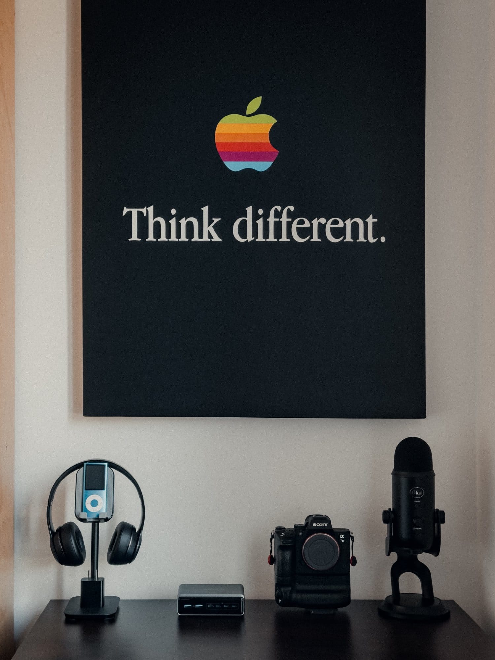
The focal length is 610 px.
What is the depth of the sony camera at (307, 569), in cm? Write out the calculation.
Edges: (313, 514), (313, 612)
Real span ≈ 22.8 cm
Span in the image = 612 - 514 = 98 px
Depth = focal length × real span / span in the image = 610 × 22.8 / 98 = 141.9 cm
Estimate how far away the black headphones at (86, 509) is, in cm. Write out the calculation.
Edges: (82, 461), (82, 564)
Real span ≈ 23.9 cm
Span in the image = 564 - 461 = 103 px
Depth = focal length × real span / span in the image = 610 × 23.9 / 103 = 141.5 cm
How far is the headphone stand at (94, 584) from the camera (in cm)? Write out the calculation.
Edges: (97, 522), (66, 620)
Real span ≈ 24.0 cm
Span in the image = √((97 - 66)² + (620 - 522)²) = 103 px
Depth = focal length × real span / span in the image = 610 × 24.0 / 103 = 142.1 cm
